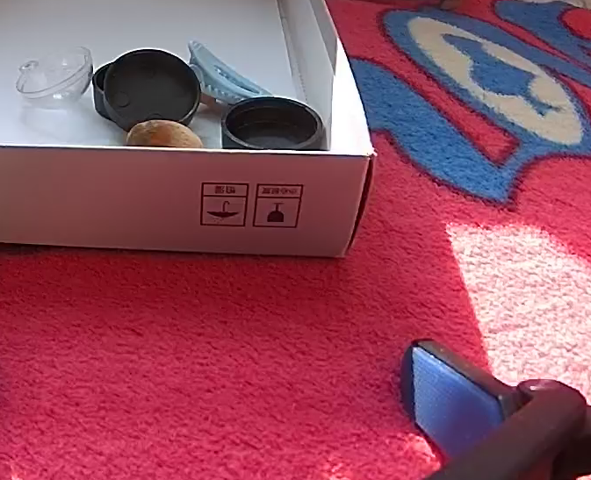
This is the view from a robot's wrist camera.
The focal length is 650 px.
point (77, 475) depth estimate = 0.13 m
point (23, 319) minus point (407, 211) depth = -0.05 m
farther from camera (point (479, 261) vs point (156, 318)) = point (479, 261)
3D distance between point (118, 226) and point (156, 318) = 0.03 m
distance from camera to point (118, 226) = 0.17 m
